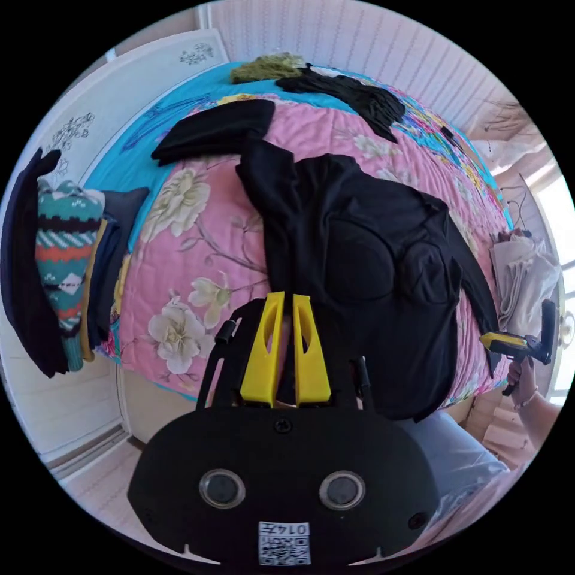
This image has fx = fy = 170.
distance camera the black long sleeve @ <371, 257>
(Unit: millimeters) 268 mm
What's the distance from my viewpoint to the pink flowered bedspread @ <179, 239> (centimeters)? 27.4 cm
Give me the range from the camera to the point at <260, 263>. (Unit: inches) 10.9 in
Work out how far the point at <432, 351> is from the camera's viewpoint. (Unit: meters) 0.281 m
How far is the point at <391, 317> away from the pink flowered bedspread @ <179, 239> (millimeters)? 426 mm
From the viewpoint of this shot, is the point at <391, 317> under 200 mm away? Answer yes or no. no
